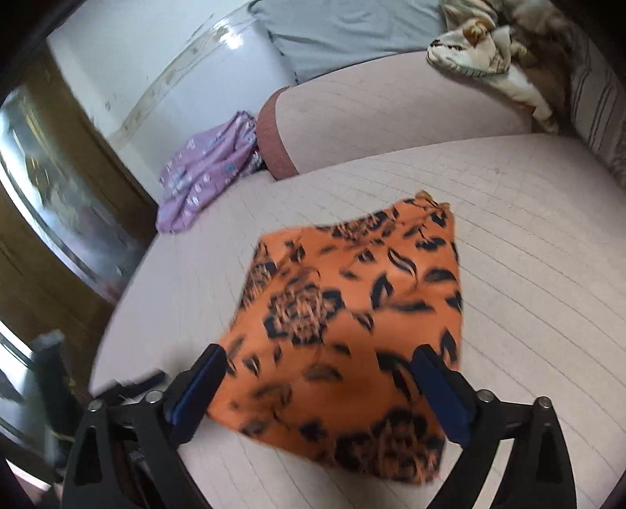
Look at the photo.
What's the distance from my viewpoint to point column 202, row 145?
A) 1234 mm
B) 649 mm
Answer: B)
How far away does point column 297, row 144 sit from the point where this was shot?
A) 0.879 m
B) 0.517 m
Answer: B)
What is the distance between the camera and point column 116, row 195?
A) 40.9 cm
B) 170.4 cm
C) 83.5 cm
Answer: C)
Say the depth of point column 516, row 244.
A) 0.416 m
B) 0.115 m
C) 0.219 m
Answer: C)
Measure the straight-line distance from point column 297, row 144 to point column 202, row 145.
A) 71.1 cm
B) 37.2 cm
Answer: B)
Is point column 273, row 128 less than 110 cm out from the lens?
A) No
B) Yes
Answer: B)
